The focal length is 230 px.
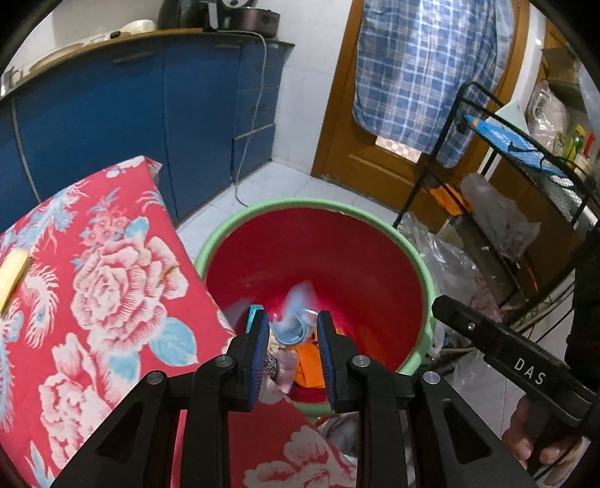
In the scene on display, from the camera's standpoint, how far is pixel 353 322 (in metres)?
0.402

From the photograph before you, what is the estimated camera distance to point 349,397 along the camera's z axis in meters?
0.064

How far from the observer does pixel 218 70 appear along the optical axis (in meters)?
0.622

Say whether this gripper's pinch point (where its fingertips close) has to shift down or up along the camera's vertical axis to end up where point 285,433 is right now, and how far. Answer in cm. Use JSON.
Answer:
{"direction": "down", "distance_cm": 7.1}

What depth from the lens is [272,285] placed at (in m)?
0.391

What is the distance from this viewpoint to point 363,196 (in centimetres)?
133.1

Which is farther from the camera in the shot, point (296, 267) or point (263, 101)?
point (263, 101)

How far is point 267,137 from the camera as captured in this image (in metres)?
1.224

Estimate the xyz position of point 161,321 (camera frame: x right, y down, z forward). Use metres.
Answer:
(-0.096, 0.046, 0.142)

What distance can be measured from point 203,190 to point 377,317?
36.36 inches

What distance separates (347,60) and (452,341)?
4.062 feet

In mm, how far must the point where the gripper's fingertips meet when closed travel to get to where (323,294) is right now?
300

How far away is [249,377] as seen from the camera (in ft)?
0.225

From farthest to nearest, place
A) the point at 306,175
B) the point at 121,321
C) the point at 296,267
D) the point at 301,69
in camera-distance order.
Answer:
1. the point at 306,175
2. the point at 301,69
3. the point at 296,267
4. the point at 121,321

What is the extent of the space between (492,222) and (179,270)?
548 millimetres

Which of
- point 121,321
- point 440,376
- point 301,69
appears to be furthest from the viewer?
point 301,69

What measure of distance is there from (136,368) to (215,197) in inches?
42.70

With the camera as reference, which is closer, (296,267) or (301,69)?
(296,267)

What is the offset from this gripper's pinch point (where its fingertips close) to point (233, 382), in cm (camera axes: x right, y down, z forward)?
(-2.0, 0.7, -6.3)

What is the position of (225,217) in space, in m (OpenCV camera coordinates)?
(-0.318, -0.178, 1.012)

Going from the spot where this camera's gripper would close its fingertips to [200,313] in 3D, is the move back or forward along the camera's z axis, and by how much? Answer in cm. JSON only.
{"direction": "forward", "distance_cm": 2.1}

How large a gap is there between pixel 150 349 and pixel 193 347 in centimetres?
3.2

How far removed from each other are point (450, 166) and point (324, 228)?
3.355 feet

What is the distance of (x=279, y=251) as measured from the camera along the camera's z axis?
336 mm

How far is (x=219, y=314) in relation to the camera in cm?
15.6

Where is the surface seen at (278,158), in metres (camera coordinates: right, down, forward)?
(-0.109, -0.634, 1.392)

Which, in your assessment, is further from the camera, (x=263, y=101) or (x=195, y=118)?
(x=263, y=101)
